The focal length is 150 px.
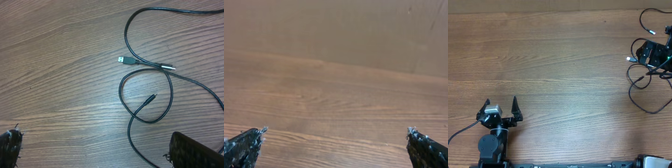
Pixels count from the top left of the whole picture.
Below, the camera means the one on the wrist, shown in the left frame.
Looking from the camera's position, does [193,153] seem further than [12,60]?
No

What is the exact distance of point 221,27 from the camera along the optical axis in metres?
0.332

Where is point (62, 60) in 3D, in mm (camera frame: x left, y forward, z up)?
(130, 384, 60)

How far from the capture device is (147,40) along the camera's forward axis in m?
0.354

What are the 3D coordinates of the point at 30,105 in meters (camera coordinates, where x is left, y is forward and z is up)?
(0.217, 0.384, -0.057)

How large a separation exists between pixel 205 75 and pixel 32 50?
0.427 metres

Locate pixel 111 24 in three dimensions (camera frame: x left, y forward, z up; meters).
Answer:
(0.002, 0.372, 0.146)

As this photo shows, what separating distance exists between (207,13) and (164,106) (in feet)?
0.712

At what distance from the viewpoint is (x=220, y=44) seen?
32.9cm

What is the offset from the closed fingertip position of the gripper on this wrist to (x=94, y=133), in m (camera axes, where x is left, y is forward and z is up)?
(0.031, 0.254, -0.080)

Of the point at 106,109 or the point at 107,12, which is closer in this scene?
the point at 106,109

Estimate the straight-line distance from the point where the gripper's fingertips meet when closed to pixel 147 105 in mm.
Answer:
258

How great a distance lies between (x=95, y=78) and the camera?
1.193 feet

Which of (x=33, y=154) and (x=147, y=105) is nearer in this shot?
(x=147, y=105)

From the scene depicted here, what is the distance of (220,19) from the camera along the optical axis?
1.097 ft

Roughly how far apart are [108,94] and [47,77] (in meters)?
0.171

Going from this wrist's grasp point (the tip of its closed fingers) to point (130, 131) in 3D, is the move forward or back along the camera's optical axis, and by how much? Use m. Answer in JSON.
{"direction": "forward", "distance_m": 0.242}

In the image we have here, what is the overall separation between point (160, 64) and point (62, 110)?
0.253 metres

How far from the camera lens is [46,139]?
1.200 ft

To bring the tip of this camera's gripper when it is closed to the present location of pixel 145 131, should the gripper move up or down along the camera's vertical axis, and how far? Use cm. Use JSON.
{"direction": "down", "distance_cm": 6.8}

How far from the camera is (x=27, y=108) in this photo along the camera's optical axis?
38.5 centimetres

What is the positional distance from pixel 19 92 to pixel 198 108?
43.4 centimetres

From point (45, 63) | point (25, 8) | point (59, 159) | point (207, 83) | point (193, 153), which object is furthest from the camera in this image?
point (25, 8)

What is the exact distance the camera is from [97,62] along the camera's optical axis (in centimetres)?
36.7

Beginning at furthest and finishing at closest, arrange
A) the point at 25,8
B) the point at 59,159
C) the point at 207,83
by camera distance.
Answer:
the point at 25,8
the point at 59,159
the point at 207,83

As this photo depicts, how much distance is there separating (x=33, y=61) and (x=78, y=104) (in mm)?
177

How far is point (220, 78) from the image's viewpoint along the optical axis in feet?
1.055
